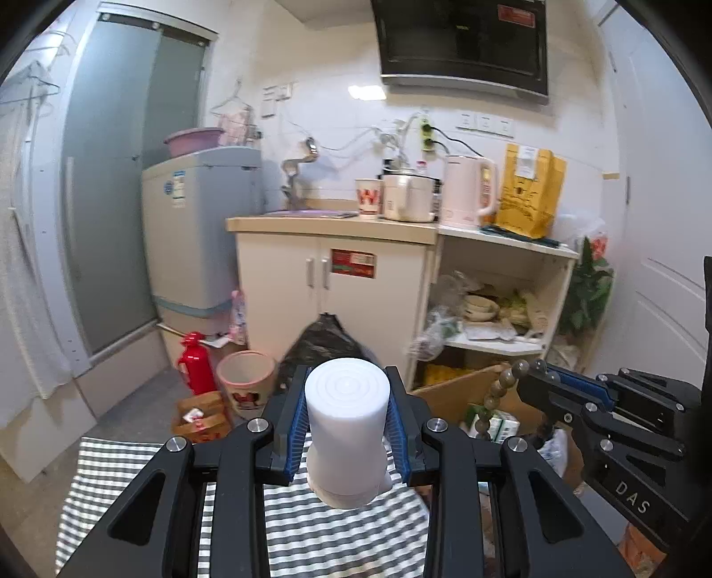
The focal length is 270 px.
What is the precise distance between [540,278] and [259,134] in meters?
1.491

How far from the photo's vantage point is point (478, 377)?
1.375ft

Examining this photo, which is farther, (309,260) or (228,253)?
(228,253)

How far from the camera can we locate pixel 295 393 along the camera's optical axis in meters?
0.095

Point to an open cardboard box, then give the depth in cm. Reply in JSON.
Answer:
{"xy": [463, 391], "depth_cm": 42.1}

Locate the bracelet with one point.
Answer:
[496, 400]

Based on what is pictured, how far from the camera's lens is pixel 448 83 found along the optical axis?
0.779 metres

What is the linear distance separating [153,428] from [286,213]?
1099mm

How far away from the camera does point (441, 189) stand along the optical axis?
0.826 metres

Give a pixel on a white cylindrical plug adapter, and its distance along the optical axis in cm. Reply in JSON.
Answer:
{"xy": [347, 427], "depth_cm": 8.8}

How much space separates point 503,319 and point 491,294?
0.142m

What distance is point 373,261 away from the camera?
81.9 centimetres

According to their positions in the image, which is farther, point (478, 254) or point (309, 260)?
point (478, 254)

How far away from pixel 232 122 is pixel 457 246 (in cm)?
132.3

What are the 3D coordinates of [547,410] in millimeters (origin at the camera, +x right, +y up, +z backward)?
(104, -54, -106)

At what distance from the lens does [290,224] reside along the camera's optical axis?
850 mm

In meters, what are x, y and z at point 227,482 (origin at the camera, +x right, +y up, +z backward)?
(-0.029, -0.044, -0.053)

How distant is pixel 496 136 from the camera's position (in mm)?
849

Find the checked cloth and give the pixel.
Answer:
(107, 476)

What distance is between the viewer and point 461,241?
1.072m

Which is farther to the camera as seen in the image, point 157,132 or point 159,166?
point 157,132
